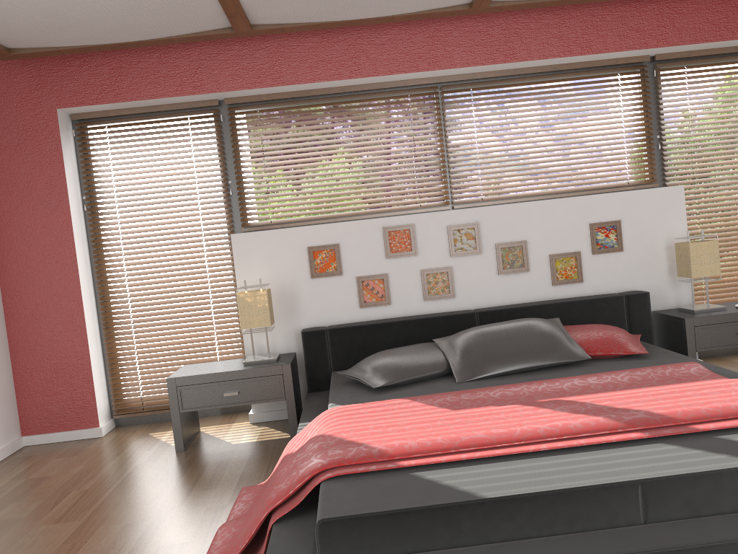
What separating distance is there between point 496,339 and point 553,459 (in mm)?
1332

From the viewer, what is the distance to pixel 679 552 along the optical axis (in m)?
1.66

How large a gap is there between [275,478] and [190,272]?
226 centimetres

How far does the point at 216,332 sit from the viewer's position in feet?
14.1

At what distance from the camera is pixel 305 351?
12.7 ft

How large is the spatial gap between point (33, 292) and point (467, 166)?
2950 mm

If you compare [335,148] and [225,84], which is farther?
[335,148]

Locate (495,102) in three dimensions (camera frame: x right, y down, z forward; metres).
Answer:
(0.85, -1.18, 4.30)

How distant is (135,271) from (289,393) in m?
1.50

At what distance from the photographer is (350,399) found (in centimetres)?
310

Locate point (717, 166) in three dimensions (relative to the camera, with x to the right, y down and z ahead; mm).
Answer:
(2418, -768, 4435)

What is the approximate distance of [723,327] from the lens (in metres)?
3.70

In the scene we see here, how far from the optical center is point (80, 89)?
4.01 meters

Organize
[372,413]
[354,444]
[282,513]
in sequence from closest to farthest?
[282,513] → [354,444] → [372,413]

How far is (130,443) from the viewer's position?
3.90 meters

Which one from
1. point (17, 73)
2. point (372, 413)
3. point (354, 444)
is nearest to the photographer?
point (354, 444)

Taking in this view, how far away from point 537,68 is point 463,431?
2.91 metres

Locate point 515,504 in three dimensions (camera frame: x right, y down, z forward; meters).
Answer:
(0.41, 0.64, 1.79)

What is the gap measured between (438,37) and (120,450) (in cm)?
320

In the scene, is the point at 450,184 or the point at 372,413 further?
the point at 450,184

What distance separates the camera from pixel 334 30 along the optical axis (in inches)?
160

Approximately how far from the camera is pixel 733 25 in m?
4.15

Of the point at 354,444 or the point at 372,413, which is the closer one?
the point at 354,444
